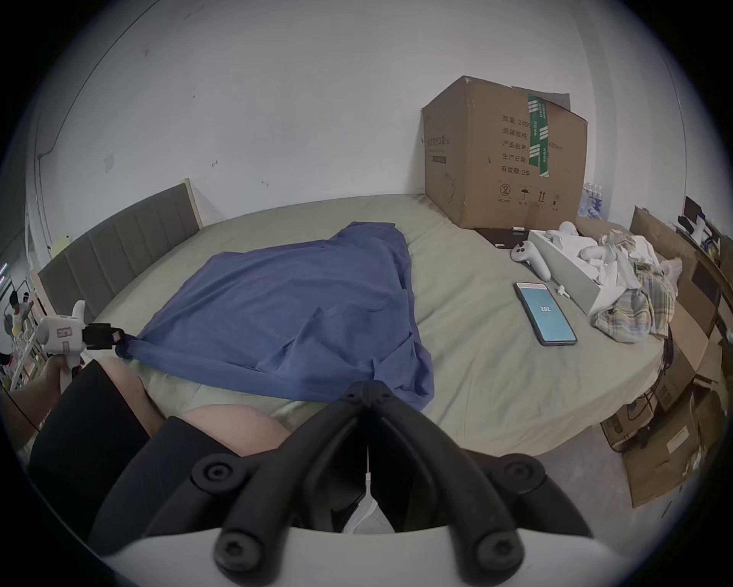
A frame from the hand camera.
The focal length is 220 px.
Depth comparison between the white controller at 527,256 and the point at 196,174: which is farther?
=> point at 196,174
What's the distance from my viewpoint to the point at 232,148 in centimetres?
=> 96.3
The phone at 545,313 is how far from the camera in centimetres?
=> 29.8
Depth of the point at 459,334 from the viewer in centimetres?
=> 29.6
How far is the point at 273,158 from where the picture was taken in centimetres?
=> 103.0
